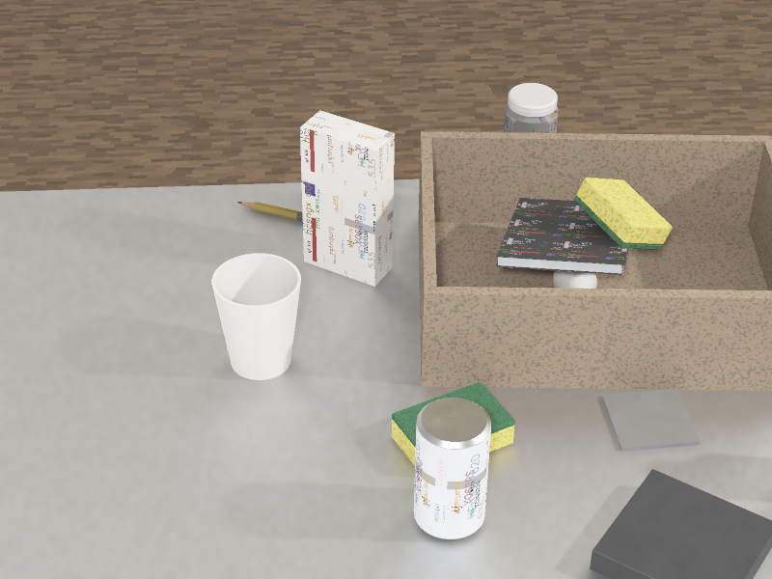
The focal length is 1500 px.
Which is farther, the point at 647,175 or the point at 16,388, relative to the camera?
the point at 647,175

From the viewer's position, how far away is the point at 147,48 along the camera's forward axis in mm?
3875

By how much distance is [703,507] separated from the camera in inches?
54.15

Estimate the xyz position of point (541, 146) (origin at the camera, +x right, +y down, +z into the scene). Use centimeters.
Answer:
(17.6, -16.2, 170.1)

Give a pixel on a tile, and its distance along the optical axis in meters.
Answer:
(650, 420), 1.499 meters

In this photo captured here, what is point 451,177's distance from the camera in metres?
1.73

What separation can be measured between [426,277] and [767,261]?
1.404 ft

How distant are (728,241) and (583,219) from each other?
0.20 m

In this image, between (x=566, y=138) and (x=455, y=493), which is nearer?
(x=455, y=493)

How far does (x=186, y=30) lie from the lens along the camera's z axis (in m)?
3.96

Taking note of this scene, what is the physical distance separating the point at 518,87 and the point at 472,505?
1.930ft

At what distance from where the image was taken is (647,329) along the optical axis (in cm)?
149.3

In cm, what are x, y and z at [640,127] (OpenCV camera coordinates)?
(60.8, -38.6, 359.4)

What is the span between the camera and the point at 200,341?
62.81 inches

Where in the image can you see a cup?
(258, 326)

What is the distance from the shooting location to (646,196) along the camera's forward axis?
5.716ft

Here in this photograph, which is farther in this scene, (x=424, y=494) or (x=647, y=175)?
(x=647, y=175)

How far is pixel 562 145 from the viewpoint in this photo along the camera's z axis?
1.70 meters

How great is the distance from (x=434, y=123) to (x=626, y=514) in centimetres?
231.7
